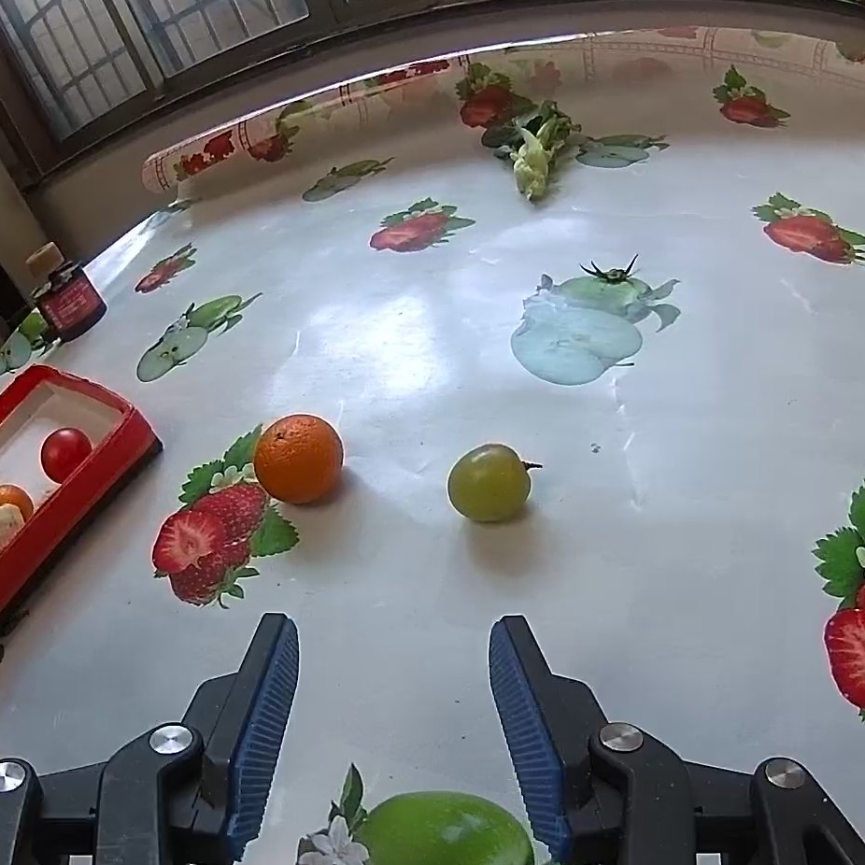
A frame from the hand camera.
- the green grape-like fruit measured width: 0.028 m.
